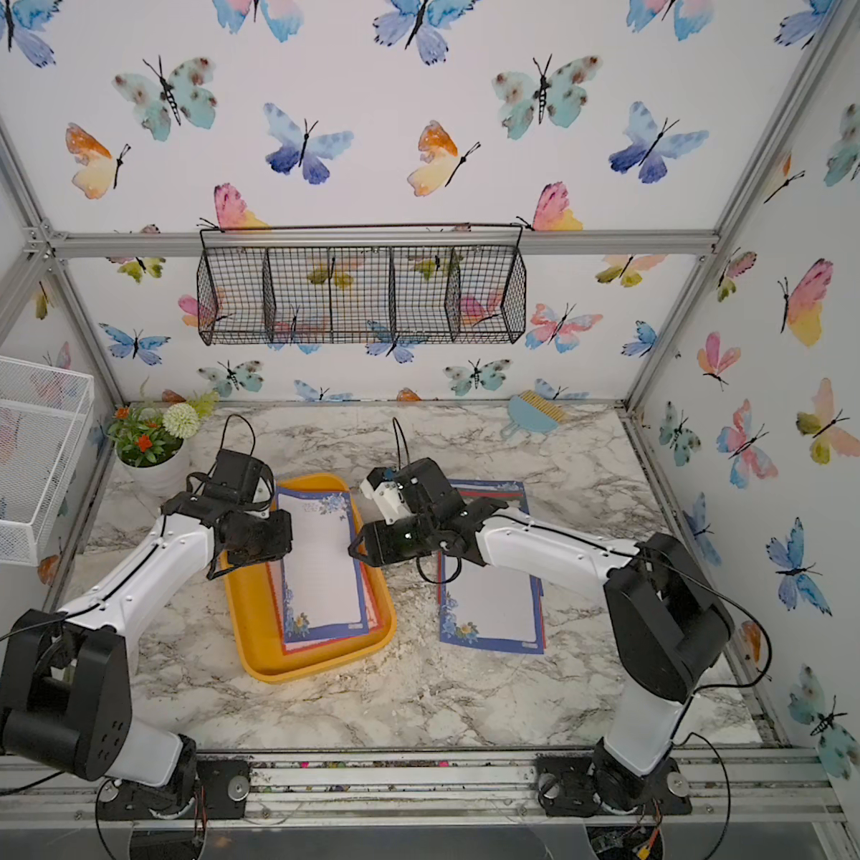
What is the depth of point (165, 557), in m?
0.545
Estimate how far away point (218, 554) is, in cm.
62.6
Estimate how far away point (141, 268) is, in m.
1.013
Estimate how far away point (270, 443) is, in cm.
116.2
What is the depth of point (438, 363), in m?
1.199
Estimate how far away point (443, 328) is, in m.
0.993
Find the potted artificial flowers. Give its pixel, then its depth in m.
(150, 443), 0.964 m
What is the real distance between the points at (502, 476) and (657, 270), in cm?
48.2
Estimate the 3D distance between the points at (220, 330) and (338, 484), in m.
0.357
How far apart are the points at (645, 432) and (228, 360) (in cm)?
96.5
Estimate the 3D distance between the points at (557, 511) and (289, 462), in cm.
54.8
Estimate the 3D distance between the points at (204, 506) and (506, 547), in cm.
35.1
